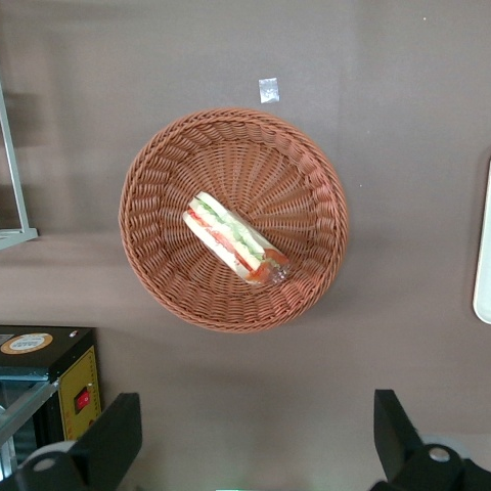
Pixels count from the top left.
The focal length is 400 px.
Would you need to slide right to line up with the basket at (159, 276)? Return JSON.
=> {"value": false}
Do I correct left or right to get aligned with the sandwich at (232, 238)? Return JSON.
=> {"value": "left"}
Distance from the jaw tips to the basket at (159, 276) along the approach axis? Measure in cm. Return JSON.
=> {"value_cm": 38.1}
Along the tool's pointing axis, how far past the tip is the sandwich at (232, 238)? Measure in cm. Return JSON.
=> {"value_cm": 31.5}
